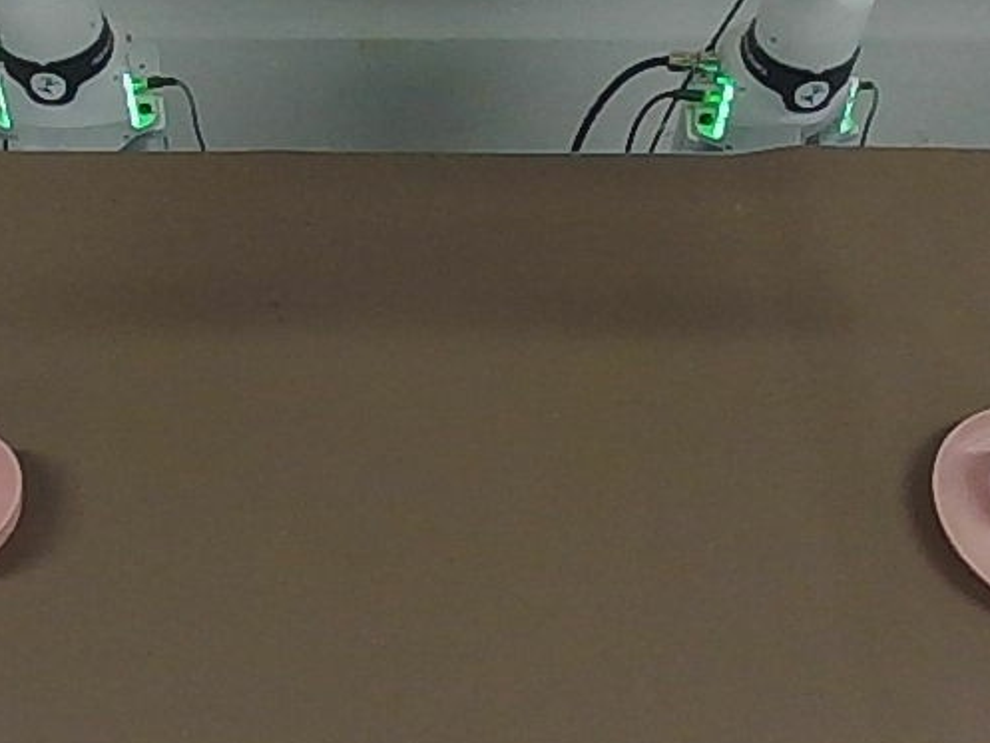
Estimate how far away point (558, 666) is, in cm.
91.9
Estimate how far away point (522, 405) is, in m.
1.06
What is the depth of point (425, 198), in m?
1.21
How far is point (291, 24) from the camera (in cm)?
191.4
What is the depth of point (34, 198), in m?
1.20
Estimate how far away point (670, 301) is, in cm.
113.4
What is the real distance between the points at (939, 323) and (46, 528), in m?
0.80
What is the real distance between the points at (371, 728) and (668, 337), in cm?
44.8
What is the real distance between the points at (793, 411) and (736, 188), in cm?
27.0
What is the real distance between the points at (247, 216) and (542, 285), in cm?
29.3
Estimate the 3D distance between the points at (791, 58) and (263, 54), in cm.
92.8
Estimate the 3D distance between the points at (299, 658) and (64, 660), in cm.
17.7
